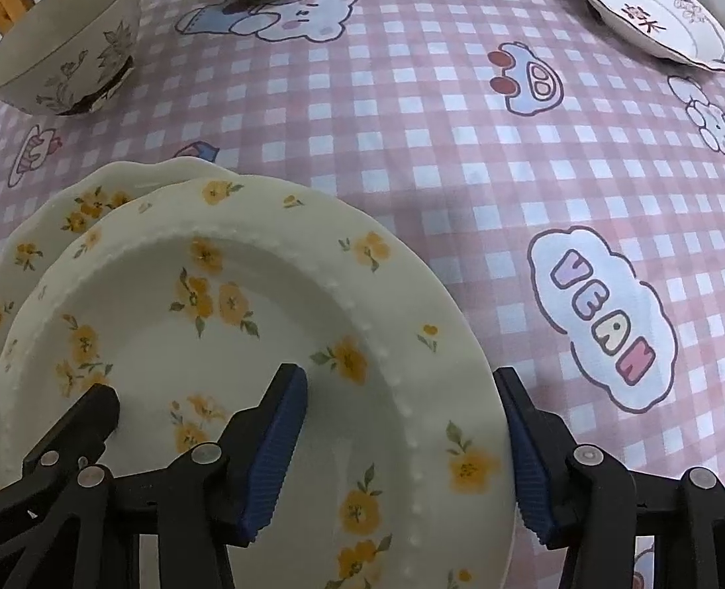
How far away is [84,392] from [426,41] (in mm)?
262

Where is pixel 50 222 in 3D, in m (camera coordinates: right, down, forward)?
(-0.149, -0.031, 0.149)

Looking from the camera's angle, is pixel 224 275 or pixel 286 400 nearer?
pixel 286 400

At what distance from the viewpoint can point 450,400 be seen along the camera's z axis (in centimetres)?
9.7

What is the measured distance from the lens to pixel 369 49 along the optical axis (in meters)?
0.21

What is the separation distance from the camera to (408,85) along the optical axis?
0.20 metres

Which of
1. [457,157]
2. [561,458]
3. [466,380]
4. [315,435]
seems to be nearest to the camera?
[561,458]

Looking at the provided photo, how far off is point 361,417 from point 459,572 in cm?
5.1

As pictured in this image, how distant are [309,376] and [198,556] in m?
0.07

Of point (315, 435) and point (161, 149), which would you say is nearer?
point (315, 435)

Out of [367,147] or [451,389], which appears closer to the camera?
[451,389]

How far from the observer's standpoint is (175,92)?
211 millimetres

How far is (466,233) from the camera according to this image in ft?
0.57

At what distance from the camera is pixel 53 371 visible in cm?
13.3

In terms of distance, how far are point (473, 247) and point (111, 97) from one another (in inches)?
9.87

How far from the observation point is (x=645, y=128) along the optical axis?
7.58 inches

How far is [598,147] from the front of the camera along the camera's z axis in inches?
7.39

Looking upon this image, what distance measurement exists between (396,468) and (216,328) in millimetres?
80

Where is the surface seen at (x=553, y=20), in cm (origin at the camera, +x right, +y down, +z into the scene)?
(13.6, -20.0, 22.5)

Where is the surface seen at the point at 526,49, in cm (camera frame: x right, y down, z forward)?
(10.3, -15.8, 21.3)

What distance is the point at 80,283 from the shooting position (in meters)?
0.13

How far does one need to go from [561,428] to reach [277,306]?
0.303 feet

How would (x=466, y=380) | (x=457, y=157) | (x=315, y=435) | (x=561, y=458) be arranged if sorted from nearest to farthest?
(x=561, y=458) → (x=466, y=380) → (x=315, y=435) → (x=457, y=157)
